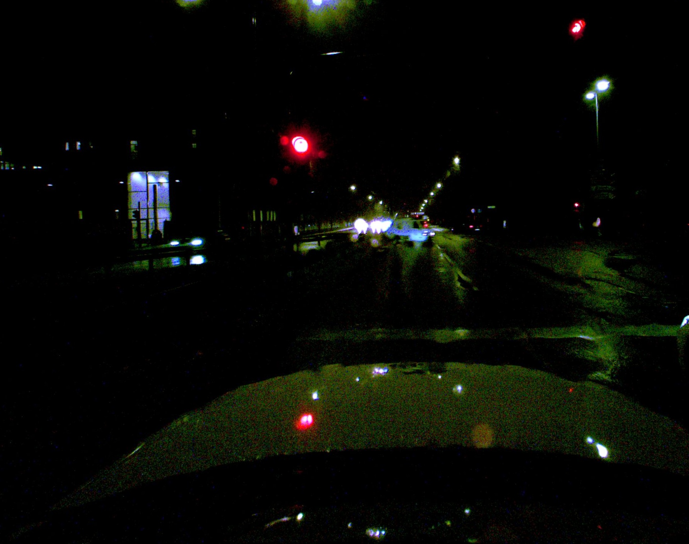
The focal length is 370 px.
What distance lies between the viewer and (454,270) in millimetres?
11145

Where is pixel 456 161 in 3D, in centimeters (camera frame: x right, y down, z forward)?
(1667, -1602, 5234)

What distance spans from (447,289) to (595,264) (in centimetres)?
651

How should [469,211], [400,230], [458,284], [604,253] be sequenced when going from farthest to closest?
[469,211] > [400,230] > [604,253] > [458,284]

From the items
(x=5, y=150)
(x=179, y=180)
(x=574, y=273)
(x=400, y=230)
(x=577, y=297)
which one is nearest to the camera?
(x=5, y=150)

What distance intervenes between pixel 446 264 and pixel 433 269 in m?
1.22

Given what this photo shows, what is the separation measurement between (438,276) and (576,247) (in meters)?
11.0

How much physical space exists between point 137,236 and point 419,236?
67.9ft

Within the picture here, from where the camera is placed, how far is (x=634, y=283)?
7780 millimetres

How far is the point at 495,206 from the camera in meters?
42.7

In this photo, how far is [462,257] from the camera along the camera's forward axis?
14.8 m

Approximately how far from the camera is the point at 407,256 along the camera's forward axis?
23.2m

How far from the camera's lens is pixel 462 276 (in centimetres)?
992

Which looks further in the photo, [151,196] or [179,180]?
[179,180]

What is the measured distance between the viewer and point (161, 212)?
103 feet

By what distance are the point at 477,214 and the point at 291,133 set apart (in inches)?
1788

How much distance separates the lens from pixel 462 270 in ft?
36.5

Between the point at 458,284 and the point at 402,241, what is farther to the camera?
the point at 402,241

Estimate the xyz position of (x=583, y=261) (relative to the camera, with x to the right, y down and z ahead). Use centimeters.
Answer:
(824, -26, 1178)

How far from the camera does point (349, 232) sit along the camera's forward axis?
19.4 meters

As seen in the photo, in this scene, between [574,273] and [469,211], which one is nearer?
[574,273]

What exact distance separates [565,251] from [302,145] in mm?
12903

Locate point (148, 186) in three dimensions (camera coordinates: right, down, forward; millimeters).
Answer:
(-14594, -6551, 30820)
